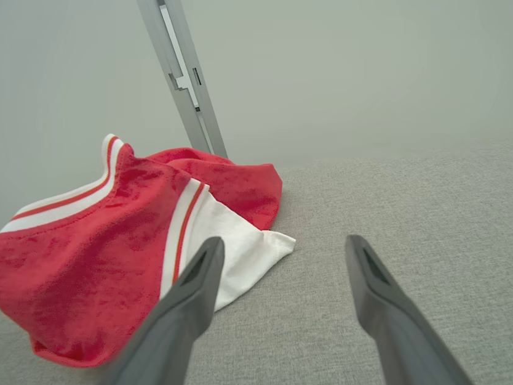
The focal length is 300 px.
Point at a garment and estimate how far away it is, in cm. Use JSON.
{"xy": [85, 257], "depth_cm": 18.4}
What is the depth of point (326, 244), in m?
0.271
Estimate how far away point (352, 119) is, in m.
0.698
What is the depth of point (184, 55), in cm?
63.7
